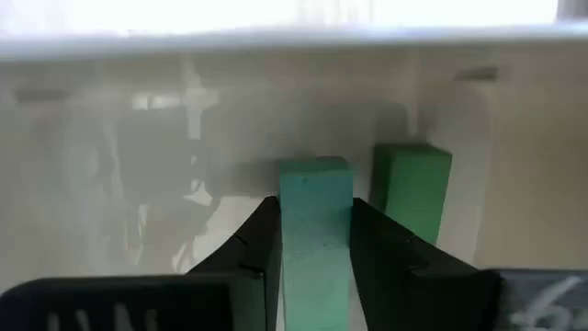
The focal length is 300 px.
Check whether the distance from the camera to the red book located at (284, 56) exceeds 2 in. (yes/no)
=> Not found
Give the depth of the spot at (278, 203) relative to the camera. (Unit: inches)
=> 3.9 in
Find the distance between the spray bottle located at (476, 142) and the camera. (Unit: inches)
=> Not found
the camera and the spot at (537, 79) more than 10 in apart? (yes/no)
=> No
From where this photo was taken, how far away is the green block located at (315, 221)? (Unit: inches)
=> 3.9 in
